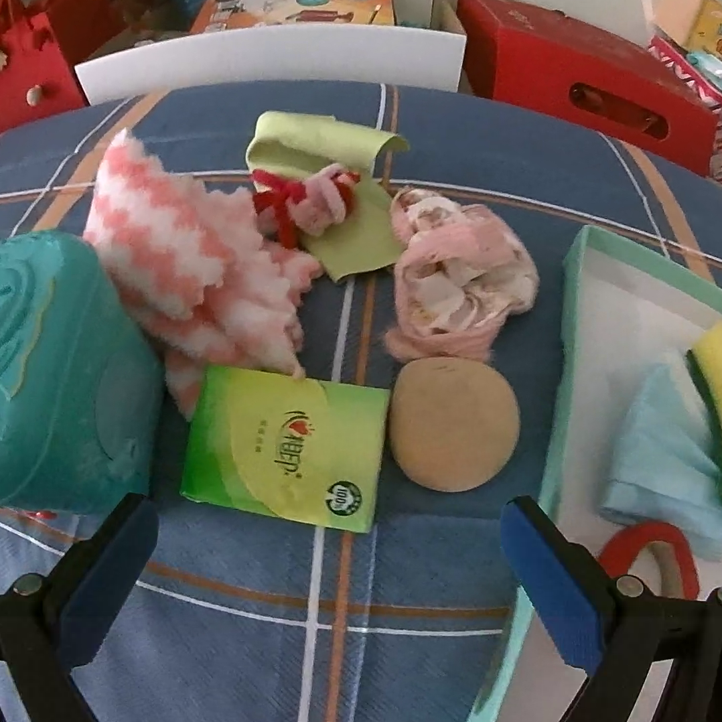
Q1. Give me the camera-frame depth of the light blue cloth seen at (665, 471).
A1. 11.0 cm, roughly.

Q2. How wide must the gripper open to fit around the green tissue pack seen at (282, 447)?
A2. About 4.4 cm, judging by the image.

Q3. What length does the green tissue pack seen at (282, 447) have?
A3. I'd guess 6.3 cm.

